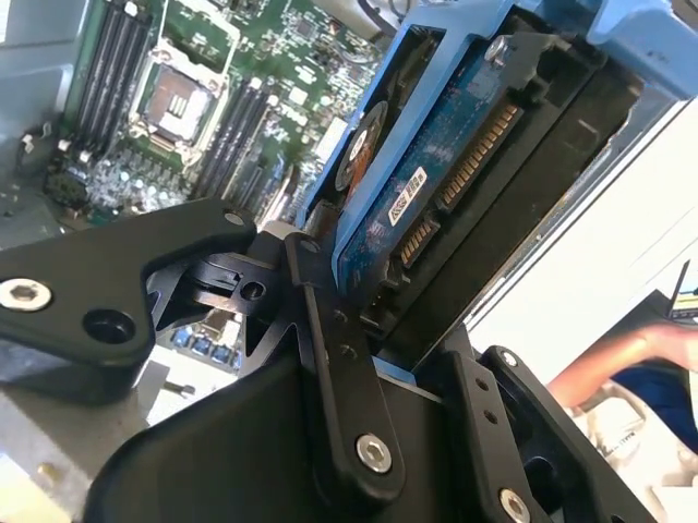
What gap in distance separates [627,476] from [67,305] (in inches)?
39.64

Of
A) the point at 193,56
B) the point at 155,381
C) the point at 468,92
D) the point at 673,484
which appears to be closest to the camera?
the point at 468,92

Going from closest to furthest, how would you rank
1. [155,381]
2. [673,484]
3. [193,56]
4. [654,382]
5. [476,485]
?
[476,485] < [193,56] < [155,381] < [673,484] < [654,382]

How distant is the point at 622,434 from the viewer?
83.2 cm

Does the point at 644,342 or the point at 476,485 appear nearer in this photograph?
the point at 476,485

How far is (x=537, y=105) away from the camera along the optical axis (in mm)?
79

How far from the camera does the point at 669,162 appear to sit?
1.549 feet

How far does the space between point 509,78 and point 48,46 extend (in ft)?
1.336

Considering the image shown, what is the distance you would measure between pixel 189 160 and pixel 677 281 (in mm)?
759

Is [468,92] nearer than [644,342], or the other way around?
[468,92]

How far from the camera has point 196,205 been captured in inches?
3.92

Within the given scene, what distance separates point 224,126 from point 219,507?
42.0 cm

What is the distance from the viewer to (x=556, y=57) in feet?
0.251

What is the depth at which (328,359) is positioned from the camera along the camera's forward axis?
0.076 meters

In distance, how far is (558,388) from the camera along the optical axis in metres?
0.879

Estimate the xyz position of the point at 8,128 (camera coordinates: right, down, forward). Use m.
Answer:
(-0.281, -0.113, 0.352)

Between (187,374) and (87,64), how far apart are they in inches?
15.93

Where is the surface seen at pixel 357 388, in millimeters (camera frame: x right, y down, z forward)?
(1, 21, 73)

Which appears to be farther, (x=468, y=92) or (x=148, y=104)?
(x=148, y=104)

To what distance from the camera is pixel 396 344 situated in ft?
0.340

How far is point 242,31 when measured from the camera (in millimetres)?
384

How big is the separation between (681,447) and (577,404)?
18.0 cm

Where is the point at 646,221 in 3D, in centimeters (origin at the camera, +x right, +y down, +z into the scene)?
(35.7, -5.2, 51.3)
